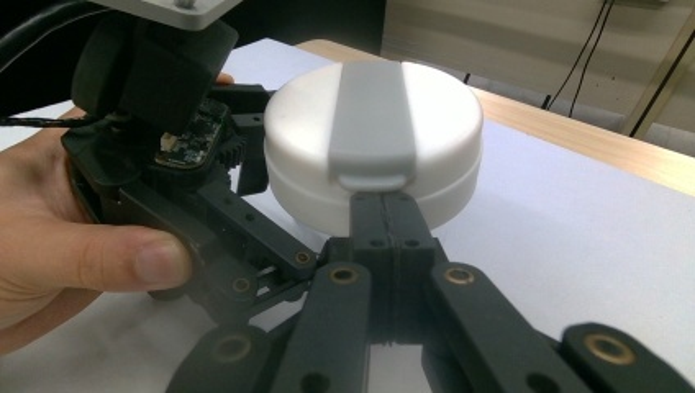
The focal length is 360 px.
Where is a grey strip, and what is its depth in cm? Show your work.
Location: (372, 115)
Edges: (333, 126), (412, 126)
Apparent size = 412 - 333 = 79 px
True size: about 2.2 cm
Distance = focal length * true size / apparent size = 360 * 2.2 / 79 = 10.0 cm
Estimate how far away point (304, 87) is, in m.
0.128
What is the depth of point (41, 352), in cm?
17.9
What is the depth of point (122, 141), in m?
0.115
